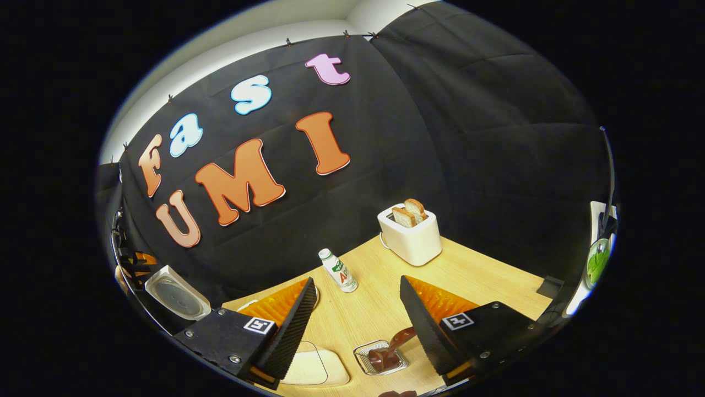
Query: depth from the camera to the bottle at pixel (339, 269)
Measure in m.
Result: 0.495
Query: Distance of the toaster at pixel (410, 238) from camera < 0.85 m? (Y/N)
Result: Y.
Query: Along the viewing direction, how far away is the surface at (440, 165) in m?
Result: 0.906
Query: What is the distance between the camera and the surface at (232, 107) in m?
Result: 0.561
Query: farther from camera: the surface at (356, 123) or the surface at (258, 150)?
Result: surface at (356, 123)
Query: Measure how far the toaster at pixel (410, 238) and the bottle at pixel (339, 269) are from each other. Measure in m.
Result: 0.234
